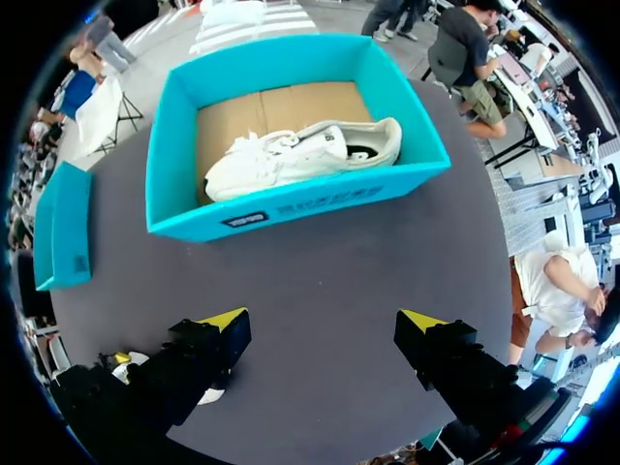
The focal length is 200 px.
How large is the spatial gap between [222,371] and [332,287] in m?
0.260

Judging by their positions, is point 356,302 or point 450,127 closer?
point 356,302

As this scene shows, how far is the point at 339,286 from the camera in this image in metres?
0.320

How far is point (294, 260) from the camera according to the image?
316 millimetres

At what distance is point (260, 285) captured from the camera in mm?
307

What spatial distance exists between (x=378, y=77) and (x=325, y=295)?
1.296ft

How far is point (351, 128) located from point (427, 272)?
11.03 inches

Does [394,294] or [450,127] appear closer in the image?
[394,294]

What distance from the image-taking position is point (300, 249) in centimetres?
31.9

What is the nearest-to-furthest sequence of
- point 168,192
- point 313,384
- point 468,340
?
point 468,340
point 168,192
point 313,384

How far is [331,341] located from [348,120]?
0.403 m

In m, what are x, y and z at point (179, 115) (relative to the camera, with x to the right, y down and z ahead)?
(-0.248, -0.212, 0.239)

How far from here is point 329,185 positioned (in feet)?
0.642

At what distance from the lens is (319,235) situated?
12.78 inches

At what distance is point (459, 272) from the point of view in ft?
1.145

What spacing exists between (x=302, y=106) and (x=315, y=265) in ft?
1.000

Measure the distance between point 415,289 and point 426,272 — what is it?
3.9cm

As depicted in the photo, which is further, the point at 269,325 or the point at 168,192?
the point at 269,325

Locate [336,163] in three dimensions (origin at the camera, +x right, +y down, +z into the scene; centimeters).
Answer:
(1.6, -8.7, 22.6)

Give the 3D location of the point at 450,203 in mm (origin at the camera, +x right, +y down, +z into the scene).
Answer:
(266, -72, 362)

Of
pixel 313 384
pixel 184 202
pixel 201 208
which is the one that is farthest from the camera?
pixel 313 384

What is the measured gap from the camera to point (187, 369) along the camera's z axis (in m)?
0.046

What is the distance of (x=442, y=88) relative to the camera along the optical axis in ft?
1.358
